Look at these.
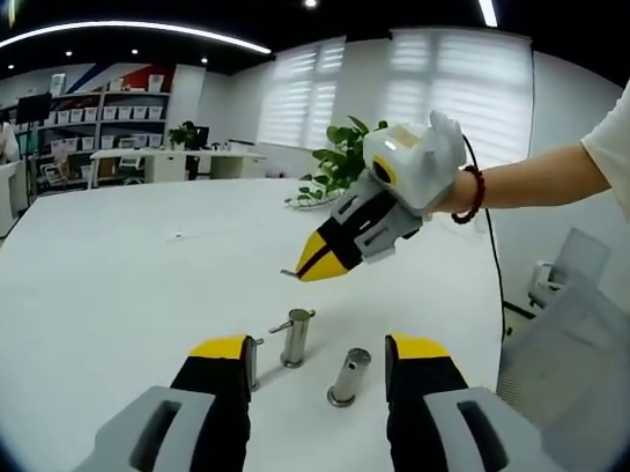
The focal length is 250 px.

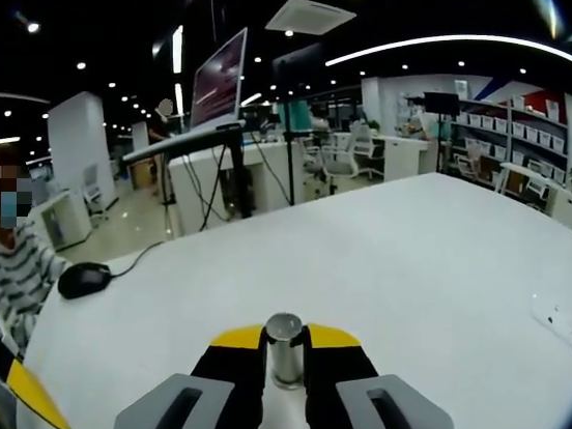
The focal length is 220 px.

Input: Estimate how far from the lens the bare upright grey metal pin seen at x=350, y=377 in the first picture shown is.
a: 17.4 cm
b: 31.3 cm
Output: a
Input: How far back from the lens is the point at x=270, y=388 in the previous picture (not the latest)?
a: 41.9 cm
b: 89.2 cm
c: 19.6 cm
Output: c
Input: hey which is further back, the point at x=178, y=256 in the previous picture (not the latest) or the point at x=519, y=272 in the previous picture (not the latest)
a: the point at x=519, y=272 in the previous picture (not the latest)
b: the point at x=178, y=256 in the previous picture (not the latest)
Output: a
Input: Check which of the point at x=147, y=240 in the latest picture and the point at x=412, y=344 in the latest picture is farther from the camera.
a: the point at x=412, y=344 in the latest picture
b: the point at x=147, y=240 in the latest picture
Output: b
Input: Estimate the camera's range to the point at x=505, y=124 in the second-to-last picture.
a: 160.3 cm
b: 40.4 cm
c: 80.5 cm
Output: a
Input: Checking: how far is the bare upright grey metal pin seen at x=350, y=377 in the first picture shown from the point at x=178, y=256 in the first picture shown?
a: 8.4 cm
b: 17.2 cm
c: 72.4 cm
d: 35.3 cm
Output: d
